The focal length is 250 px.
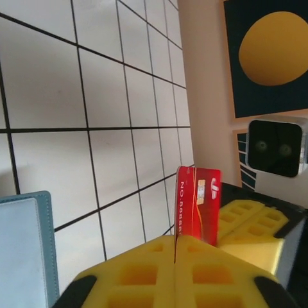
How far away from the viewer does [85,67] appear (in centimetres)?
31.8

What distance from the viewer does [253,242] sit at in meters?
0.13

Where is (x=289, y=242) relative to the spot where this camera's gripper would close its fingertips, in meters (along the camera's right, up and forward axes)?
(0.070, -0.016, 0.045)

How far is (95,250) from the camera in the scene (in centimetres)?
30.8

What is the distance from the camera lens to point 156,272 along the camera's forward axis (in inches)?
2.67

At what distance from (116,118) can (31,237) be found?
19.8 cm

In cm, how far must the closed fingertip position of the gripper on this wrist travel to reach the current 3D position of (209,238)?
3.3

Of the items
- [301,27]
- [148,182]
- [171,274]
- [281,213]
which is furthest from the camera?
[301,27]

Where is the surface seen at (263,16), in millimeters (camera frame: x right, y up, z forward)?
(273, 343, 614)

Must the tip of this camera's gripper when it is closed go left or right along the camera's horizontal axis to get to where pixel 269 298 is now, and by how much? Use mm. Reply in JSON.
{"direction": "right", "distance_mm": 17}

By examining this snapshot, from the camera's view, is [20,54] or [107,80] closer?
[20,54]

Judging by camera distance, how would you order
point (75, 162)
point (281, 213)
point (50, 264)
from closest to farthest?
1. point (281, 213)
2. point (50, 264)
3. point (75, 162)

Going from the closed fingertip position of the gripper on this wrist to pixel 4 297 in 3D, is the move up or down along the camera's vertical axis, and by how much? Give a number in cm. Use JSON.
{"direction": "down", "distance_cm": 7.5}

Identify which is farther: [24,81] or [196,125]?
[196,125]

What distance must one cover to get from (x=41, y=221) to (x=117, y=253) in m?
0.15

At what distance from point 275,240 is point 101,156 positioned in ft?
0.81

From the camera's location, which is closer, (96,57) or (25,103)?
(25,103)

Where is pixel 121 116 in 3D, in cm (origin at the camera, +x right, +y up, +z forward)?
(-4.8, 5.5, 37.9)

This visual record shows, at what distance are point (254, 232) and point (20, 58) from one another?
24.4 cm

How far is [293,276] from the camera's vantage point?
0.17 meters

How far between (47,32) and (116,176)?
0.622 feet

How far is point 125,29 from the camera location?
1.346ft

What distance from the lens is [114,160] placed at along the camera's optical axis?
35.4cm

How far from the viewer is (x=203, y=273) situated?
7.0 cm

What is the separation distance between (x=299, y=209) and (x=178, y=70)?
0.51 m

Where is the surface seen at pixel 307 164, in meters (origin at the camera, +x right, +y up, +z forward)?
(0.113, -0.008, 0.179)

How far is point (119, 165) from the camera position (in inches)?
14.38
